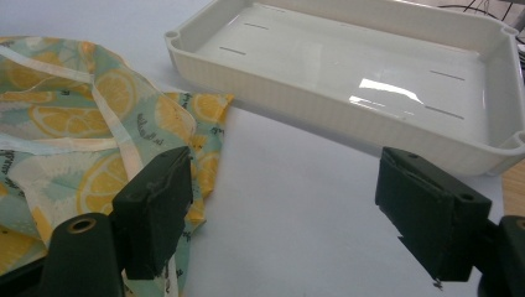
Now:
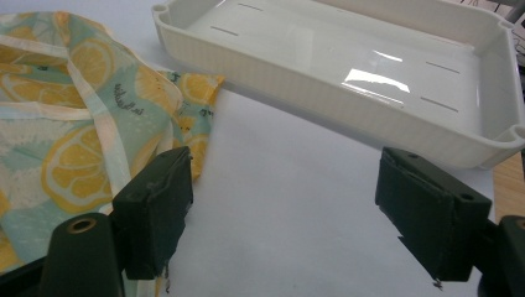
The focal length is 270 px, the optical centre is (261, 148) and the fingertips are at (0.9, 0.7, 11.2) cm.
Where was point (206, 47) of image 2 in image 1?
[215, 69]
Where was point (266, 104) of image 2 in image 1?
[274, 120]
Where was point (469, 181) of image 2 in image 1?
[476, 186]
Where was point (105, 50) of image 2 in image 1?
[128, 80]
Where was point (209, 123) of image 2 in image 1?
[220, 140]
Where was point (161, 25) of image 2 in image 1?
[173, 50]
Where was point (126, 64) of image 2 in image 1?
[147, 94]
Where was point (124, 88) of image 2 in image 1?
[145, 118]
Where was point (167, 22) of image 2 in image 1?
[179, 47]
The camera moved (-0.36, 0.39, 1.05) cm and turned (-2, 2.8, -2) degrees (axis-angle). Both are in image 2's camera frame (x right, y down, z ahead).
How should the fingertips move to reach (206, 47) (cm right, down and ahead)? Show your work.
In image 1: (215, 69)
Lens distortion: small
Corrected for the turn = (215, 69) rotated by (2, -2.8, 2) degrees = (204, 56)
Shift in y = 56 − 47 = 9 px, too small to triangulate
Depth ≈ 23.4 cm
Right of the camera = (x − centre x) × depth ÷ focal length = (206 − 261) × 23.4 ÷ 270 = -4.8 cm
Down from the camera = (y − centre y) × depth ÷ focal length = (47 − 148) × 23.4 ÷ 270 = -8.8 cm
From the fingertips = (right, down, depth) − fingertips = (-4.8, -8.8, 23.4) − (0.9, 0.7, 11.2) = (-5.7, -9.5, 12.2) cm
Between the fingers? no
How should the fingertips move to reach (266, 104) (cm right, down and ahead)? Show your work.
In image 1: (274, 120)
Lens distortion: small
Corrected for the turn = (274, 120) rotated by (2, -2.8, 2) degrees = (262, 111)
Shift in y = 111 − 104 = 7 px, too small to triangulate
Depth ≈ 23.9 cm
Right of the camera = (x − centre x) × depth ÷ focal length = (266 − 261) × 23.9 ÷ 270 = 0.4 cm
Down from the camera = (y − centre y) × depth ÷ focal length = (104 − 148) × 23.9 ÷ 270 = -3.9 cm
From the fingertips = (right, down, depth) − fingertips = (0.4, -3.9, 23.9) − (0.9, 0.7, 11.2) = (-0.5, -4.6, 12.7) cm
Between the fingers? no
